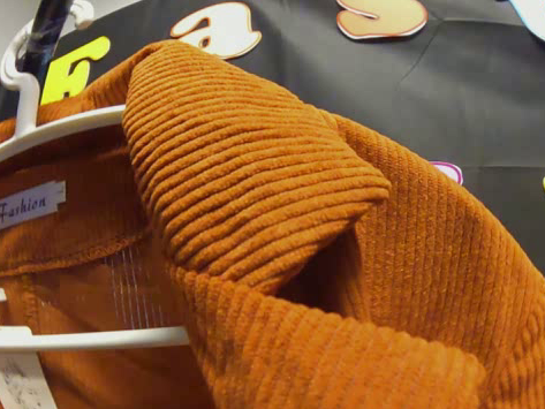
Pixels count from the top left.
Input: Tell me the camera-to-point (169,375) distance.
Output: 0.130 meters.
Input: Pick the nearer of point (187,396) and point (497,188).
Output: Point (187,396).
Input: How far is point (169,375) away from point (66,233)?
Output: 0.082 meters.
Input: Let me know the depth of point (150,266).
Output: 0.139 meters.
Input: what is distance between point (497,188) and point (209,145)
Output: 0.594 meters.
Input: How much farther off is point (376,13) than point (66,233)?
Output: 0.558 meters.
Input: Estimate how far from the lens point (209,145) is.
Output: 0.092 meters.
